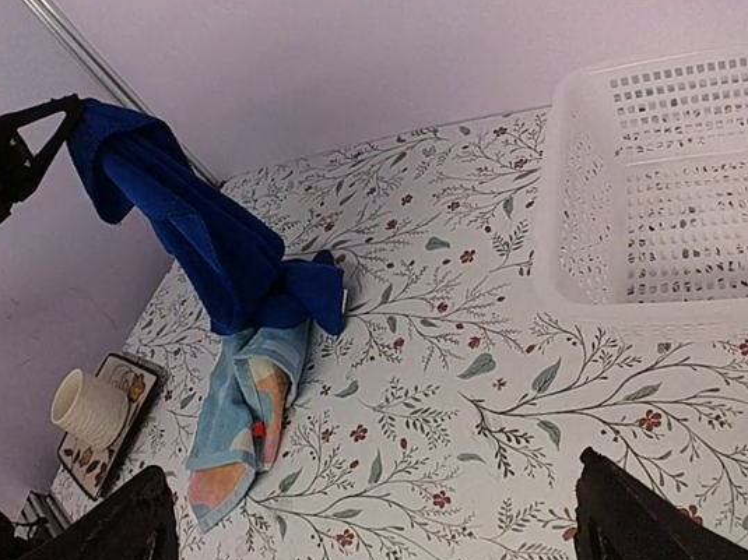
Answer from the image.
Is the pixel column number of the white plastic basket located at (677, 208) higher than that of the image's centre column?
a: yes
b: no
a: yes
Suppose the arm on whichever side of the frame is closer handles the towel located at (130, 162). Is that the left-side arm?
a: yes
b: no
a: yes
